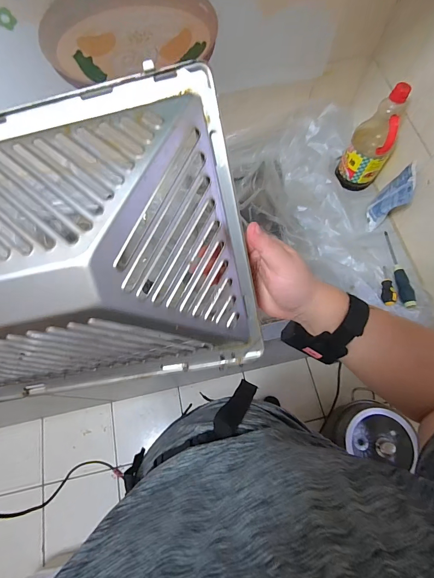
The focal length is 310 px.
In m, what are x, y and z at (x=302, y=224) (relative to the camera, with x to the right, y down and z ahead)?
(0.215, -0.163, 0.784)

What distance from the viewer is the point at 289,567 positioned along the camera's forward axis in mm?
208

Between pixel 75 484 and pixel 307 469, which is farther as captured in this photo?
pixel 75 484

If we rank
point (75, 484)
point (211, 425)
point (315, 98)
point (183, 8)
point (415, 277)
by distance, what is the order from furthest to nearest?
point (75, 484) > point (315, 98) > point (415, 277) > point (183, 8) > point (211, 425)

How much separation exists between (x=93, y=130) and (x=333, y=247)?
59.4 centimetres

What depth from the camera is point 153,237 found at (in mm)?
270

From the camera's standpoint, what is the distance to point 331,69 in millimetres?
797

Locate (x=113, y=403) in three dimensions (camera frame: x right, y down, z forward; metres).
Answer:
(-0.461, 0.515, 1.391)

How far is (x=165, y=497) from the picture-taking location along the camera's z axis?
32.1 centimetres

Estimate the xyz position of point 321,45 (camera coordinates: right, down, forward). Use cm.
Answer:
(24.9, -58.2, 74.3)

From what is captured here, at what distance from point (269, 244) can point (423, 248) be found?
0.635 meters

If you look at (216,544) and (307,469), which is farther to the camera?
(307,469)

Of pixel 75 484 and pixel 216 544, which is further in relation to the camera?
pixel 75 484

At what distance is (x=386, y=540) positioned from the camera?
0.204 metres

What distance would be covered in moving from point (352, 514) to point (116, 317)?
0.792 feet

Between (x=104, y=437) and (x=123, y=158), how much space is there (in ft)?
4.528

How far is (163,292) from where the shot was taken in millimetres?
285

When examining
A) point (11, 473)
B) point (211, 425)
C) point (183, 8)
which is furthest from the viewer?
point (11, 473)

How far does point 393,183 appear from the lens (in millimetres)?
744

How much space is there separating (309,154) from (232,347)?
28.02 inches

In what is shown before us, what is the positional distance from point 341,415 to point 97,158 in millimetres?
1262

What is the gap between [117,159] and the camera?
25.8 cm

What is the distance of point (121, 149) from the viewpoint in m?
0.259
